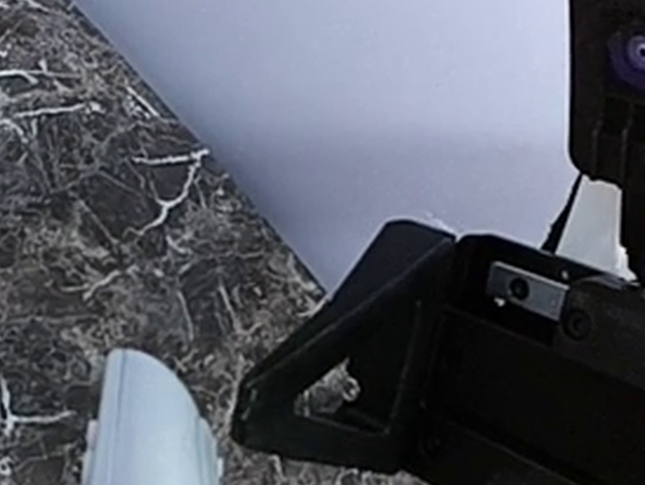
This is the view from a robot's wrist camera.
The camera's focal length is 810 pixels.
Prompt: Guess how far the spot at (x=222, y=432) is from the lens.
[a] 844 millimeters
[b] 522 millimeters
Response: [b]

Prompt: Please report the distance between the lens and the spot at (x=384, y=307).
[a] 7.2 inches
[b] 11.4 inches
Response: [a]

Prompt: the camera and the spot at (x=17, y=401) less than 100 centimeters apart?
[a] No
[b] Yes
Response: [b]

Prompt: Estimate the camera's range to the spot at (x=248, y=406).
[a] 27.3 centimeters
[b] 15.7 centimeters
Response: [b]

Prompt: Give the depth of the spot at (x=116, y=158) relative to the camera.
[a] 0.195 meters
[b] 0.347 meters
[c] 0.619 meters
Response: [c]

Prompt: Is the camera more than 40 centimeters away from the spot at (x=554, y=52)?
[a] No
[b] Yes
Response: [b]

